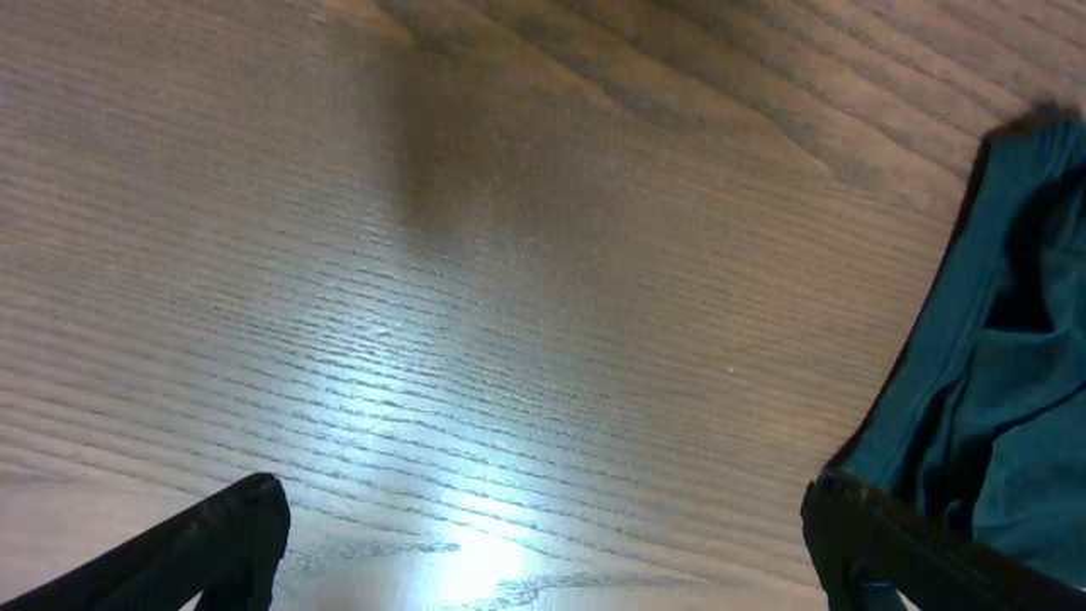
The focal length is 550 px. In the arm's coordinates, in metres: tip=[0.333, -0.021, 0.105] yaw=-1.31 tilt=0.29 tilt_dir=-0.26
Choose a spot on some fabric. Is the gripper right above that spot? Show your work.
Fabric: pixel (971, 442)
Where the gripper would land: (499, 333)
Offset right in the picture ≈ 0.213 m
Offset up in the picture ≈ -0.056 m
Picture right, in the arm's axes = (cos(yaw), sin(yaw)) = (cos(-1.31), sin(-1.31)) = (0.258, -0.966)
Picture up, in the arm's axes = (-sin(yaw), cos(yaw)) = (0.966, 0.258)
Move = offset right · picture right + offset up · picture up = 0.213 · (0.258, -0.966) + (-0.056) · (0.966, 0.258) = (0.001, -0.220) m
New position = tip + move = (0.333, -0.021) + (0.001, -0.220) = (0.334, -0.241) m
Distance to move = √(0.001² + (-0.220)²) = 0.220 m
Lined up (within 0.02 m)? 0.220 ≥ 0.02, so no
